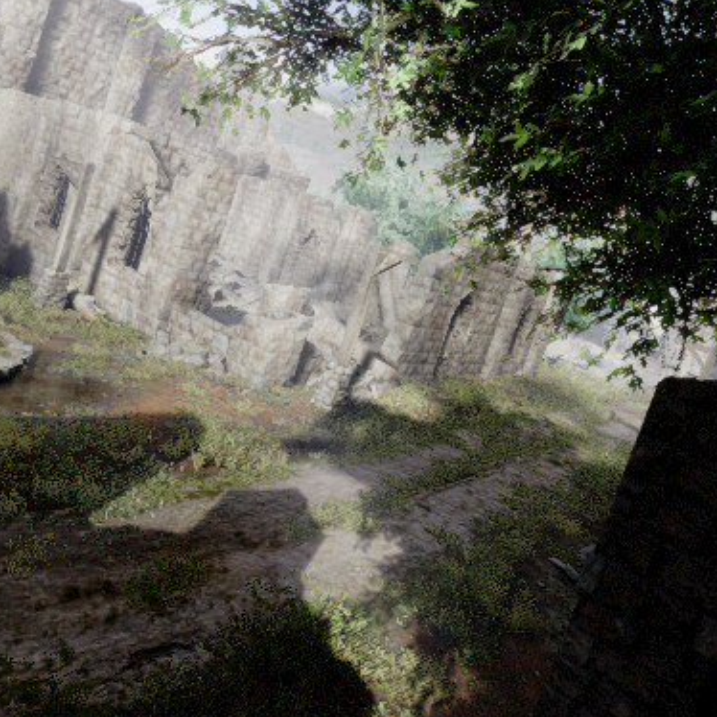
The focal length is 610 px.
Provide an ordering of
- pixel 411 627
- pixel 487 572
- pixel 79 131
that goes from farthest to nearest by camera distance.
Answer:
pixel 79 131
pixel 487 572
pixel 411 627

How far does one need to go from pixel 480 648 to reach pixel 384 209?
45731 mm

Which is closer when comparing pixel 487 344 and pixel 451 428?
pixel 451 428

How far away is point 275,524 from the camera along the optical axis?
10.5 m

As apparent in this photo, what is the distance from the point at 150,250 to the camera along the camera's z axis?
20.6 metres

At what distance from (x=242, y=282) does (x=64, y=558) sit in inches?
937

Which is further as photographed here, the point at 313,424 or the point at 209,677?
the point at 313,424

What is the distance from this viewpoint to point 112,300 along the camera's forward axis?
71.2 feet

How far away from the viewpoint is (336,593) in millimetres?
9111

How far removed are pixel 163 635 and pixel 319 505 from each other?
4110mm

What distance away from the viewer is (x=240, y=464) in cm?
1251

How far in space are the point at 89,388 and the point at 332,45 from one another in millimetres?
10967

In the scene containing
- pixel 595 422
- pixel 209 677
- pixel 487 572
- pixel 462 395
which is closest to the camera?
pixel 209 677

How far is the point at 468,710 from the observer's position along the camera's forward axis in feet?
25.7

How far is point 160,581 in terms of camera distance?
8488 mm

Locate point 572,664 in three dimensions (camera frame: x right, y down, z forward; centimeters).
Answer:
(221, 309, 646)

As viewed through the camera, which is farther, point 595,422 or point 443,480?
point 595,422

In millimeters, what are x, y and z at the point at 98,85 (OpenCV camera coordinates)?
(-12767, -13613, 30475)

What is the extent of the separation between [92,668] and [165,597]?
1.28 m

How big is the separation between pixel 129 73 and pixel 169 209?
1593 cm

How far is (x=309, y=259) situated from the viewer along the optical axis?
35813 millimetres

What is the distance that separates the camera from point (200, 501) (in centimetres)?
1050

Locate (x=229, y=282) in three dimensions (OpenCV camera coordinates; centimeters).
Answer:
(-609, -374, 3002)
